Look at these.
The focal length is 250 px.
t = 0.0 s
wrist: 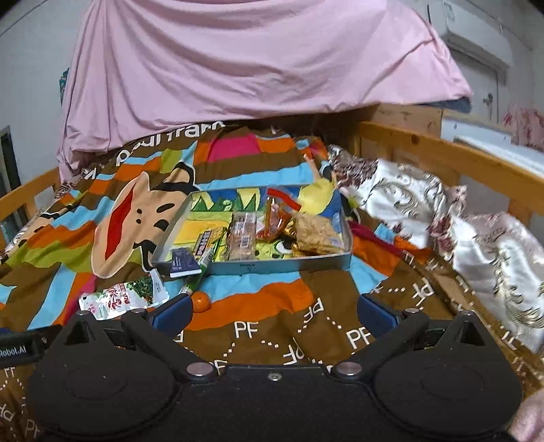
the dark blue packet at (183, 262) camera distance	14.3 inches
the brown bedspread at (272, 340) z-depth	11.3 inches
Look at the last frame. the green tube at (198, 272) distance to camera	13.4 inches
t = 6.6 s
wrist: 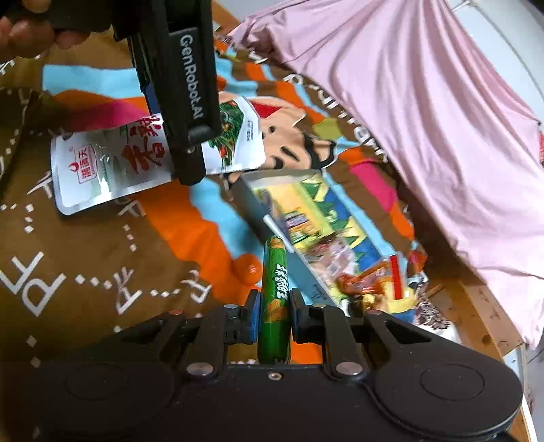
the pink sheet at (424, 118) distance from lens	24.7 inches
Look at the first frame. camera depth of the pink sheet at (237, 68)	26.5 inches
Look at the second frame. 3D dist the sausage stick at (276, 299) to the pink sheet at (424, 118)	30.9 inches
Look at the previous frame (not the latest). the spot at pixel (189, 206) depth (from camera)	23.4 inches
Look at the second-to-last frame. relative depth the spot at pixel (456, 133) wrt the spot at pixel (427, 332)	15.1 inches
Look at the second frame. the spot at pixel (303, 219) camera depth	15.7 inches
